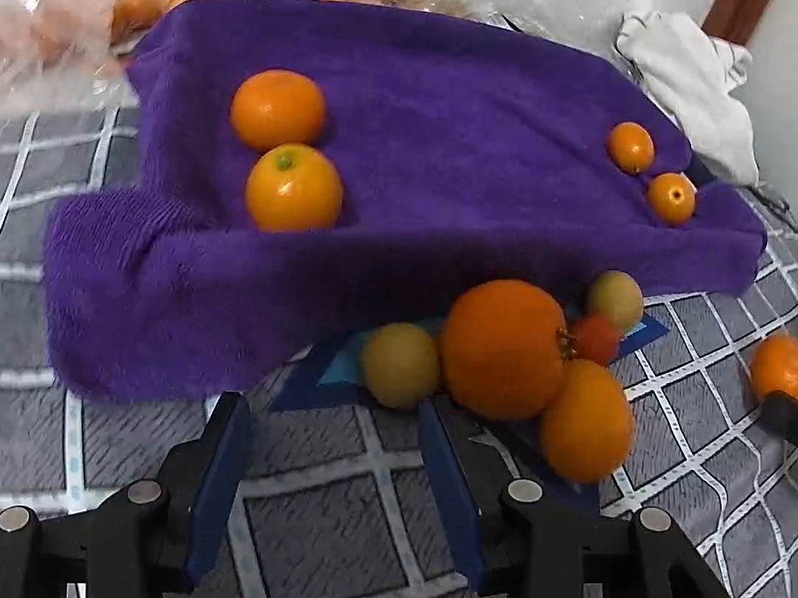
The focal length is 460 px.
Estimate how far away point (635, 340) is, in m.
0.168
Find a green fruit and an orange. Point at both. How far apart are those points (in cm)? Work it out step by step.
Green fruit: pixel (401, 367), depth: about 12.5 cm
Orange: pixel (295, 187), depth: about 14.0 cm
Offset across the image: about 6.2 cm
Depth offset = 14.0 - 12.5 = 1.5 cm
Straight-line distance = sqrt(offset across the image^2 + depth offset^2) = sqrt(6.2^2 + 1.5^2) = 6.4 cm
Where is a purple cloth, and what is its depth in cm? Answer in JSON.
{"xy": [463, 140], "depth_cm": 22.6}
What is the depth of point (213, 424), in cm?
9.8
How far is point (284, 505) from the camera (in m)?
0.111
